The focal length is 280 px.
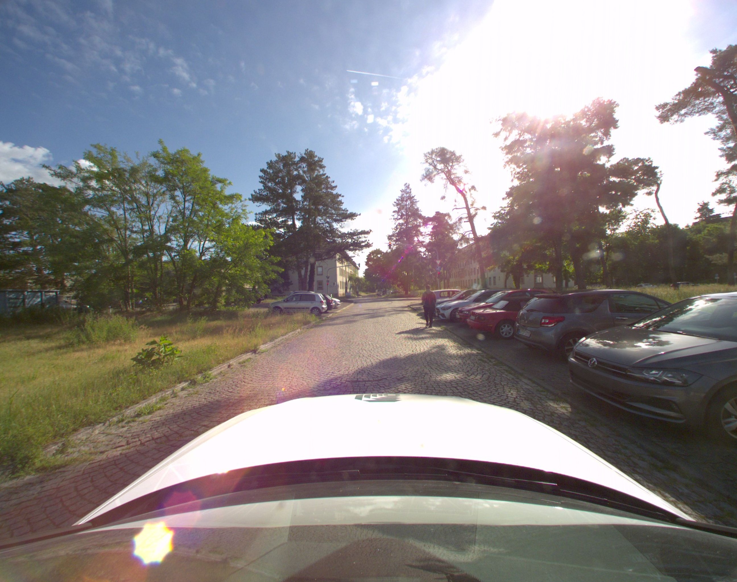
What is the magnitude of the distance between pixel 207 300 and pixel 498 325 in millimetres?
15722

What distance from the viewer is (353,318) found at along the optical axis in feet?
49.7

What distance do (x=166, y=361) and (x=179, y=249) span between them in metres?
12.0

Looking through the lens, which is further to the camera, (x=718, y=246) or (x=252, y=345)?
(x=718, y=246)

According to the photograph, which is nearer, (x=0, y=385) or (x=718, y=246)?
(x=0, y=385)

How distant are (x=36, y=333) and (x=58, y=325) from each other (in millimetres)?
2353

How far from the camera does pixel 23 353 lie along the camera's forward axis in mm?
7467

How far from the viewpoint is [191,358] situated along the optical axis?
586 centimetres

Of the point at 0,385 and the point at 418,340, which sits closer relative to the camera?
the point at 0,385

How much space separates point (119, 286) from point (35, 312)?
3.18 metres

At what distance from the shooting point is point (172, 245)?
49.7ft

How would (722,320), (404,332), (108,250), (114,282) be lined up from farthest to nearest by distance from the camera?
1. (108,250)
2. (114,282)
3. (404,332)
4. (722,320)

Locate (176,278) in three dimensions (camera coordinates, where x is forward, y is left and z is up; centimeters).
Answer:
(1681, 1203, 64)

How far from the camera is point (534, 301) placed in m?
6.48

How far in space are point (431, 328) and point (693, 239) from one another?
355 feet

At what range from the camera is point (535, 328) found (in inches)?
237

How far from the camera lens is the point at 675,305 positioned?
13.1ft

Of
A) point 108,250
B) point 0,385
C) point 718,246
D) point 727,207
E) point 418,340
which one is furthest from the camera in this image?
point 718,246

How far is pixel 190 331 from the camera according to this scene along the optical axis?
35.6 feet

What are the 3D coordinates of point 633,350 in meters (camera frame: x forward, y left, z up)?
(3.19, -3.01, -0.70)

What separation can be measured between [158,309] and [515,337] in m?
19.9

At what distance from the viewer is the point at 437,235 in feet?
179

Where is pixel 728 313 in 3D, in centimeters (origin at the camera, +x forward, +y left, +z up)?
(409, -527, -36)
